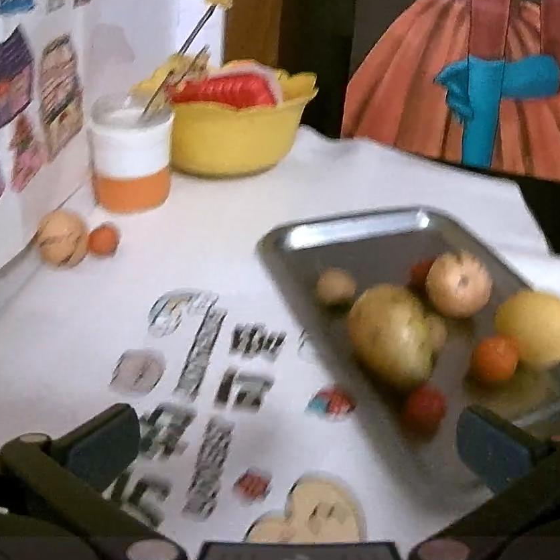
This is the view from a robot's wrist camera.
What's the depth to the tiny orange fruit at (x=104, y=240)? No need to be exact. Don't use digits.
forty-one centimetres

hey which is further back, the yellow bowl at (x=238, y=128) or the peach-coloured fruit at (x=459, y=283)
the yellow bowl

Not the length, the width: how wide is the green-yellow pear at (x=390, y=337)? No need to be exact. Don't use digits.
five centimetres

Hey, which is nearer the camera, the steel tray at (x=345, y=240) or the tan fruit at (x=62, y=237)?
the tan fruit

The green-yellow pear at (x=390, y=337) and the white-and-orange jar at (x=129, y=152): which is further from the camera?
the white-and-orange jar

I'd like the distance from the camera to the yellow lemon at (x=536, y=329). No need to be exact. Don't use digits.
thirty-two centimetres

